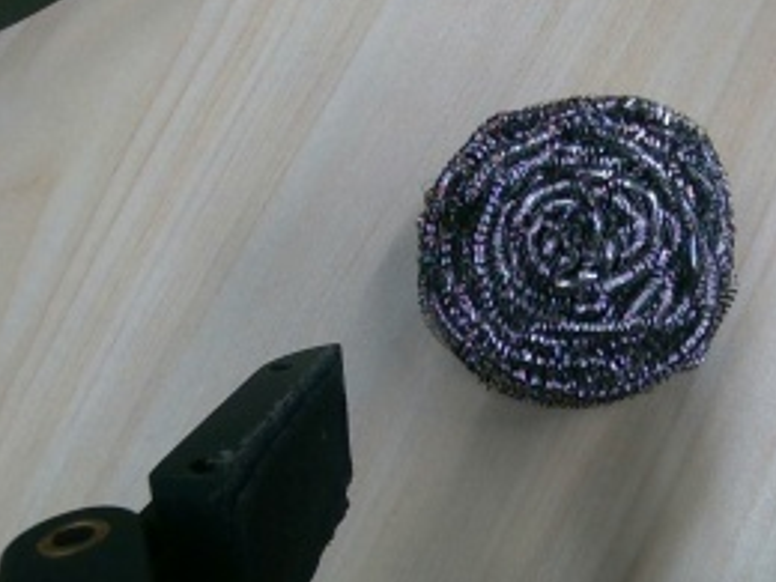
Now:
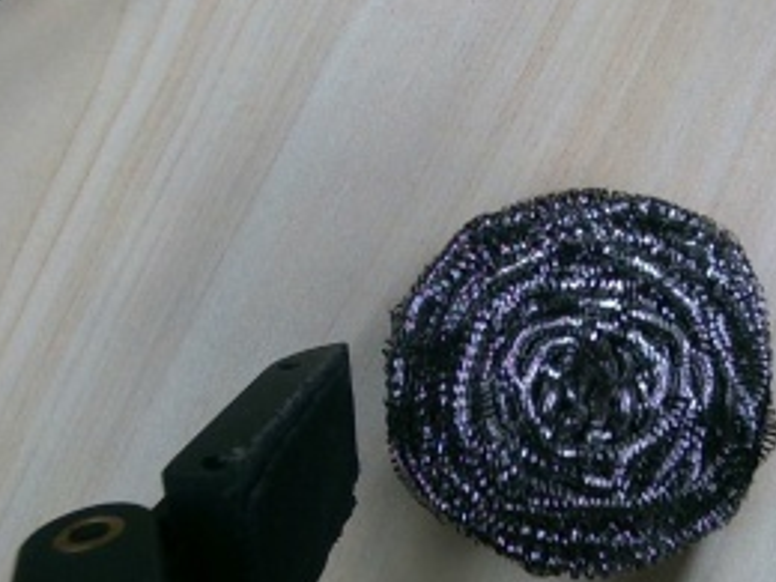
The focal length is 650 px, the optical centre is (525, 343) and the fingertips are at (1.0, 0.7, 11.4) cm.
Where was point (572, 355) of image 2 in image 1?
[569, 213]
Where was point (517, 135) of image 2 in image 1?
[534, 78]
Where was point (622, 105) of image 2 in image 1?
[623, 56]
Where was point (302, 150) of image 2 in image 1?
[354, 88]
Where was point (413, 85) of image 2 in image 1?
[447, 36]
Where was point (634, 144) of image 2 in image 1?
[633, 87]
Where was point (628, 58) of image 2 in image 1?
[629, 17]
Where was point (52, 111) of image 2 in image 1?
[151, 54]
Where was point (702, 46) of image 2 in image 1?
[693, 8]
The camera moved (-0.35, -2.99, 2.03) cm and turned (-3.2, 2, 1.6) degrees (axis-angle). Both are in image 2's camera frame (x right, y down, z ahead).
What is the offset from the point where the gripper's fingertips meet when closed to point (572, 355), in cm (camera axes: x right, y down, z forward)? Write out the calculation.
In image 1: (569, 213)
Lens distortion: small
Corrected for the turn = (569, 213) rotated by (3.2, -2, -1.6) degrees = (542, 174)
Disparity in y = 174 - 355 = -181 px
Pixels from centre = 174 - 343 = -169 px
Depth = (focal length * move down - pixels from centre * move ahead) / disparity = (650 * (-2.99) - (-169) * 2.03) / (-181) = (-1943.5 - (-343.07)) / (-181) = -1600.43 / (-181) = 8.8 cm
Right of the camera = (x - centre x) * depth / focal length = (572 - 525) * 8.8 / 650 = 0.6 cm
Down from the camera = (y - centre y) * depth / focal length = (355 - 343) * 8.8 / 650 = 0.2 cm
Offset = (right, down, depth) - fingertips = (0.6, 0.2, 8.8) - (1.0, 0.7, 11.4) = (-0.4, -0.5, -2.6) cm
Between the fingers? maybe
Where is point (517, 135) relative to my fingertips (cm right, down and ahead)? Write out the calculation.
In image 1: (534, 78)
Lens distortion: small
Corrected for the turn = (534, 78) rotated by (3.2, -2, -1.6) degrees = (503, 35)
Disparity in y = 35 - 135 = -100 px
Pixels from centre = 35 - 343 = -308 px
Depth = (focal length * move down - pixels from centre * move ahead) / disparity = (650 * (-2.99) - (-308) * 2.03) / (-100) = (-1943.5 - (-625.24)) / (-100) = -1318.26 / (-100) = 13.2 cm
Right of the camera = (x - centre x) * depth / focal length = (517 - 525) * 13.2 / 650 = -0.2 cm
Down from the camera = (y - centre y) * depth / focal length = (135 - 343) * 13.2 / 650 = -4.2 cm
Offset = (right, down, depth) - fingertips = (-0.2, -4.2, 13.2) - (1.0, 0.7, 11.4) = (-1.2, -4.9, 1.8) cm
Between the fingers? no
